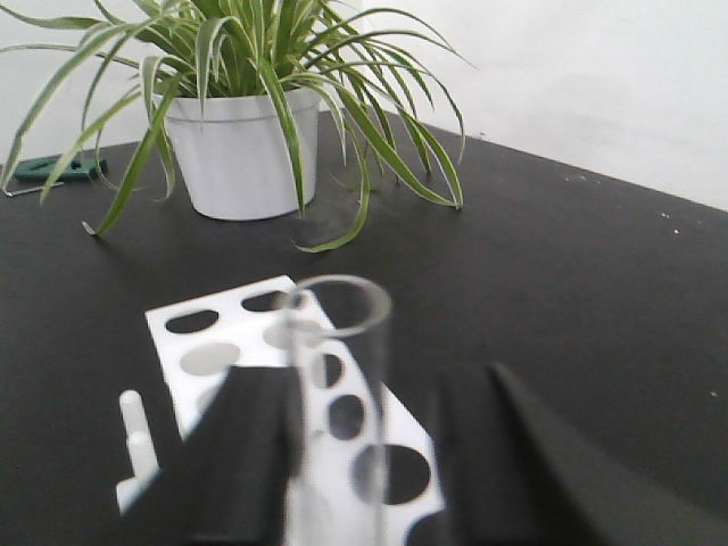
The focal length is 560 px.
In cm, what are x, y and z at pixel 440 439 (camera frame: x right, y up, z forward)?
(1.3, -3.1, 9.6)

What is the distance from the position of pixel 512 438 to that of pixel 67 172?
0.782 metres

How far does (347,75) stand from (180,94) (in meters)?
0.172

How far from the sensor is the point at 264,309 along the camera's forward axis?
260mm

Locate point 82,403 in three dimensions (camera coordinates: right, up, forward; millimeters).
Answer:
(-171, -90, 346)

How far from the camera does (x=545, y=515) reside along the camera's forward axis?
2.88 inches

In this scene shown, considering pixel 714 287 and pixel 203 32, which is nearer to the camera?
pixel 203 32

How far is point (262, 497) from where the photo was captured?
0.077 meters

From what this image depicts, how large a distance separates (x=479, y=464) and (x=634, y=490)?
2.2cm

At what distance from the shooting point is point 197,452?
0.274 ft

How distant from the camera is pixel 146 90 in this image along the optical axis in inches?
18.06

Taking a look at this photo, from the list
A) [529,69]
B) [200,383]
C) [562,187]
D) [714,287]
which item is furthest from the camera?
[529,69]

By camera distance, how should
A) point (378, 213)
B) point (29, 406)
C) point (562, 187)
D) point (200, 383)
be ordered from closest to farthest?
point (200, 383) → point (29, 406) → point (378, 213) → point (562, 187)

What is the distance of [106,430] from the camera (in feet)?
1.063

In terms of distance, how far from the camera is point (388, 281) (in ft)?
1.544

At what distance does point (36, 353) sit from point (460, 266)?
0.331 metres

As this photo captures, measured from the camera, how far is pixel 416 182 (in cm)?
63.4

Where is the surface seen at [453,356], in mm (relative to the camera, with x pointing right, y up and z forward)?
(60, -68, 376)

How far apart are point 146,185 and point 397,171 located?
321 mm

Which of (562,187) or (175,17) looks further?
(562,187)

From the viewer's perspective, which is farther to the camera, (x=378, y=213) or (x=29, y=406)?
(x=378, y=213)

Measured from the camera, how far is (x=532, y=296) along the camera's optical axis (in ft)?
1.448

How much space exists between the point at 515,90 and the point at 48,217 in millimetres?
602
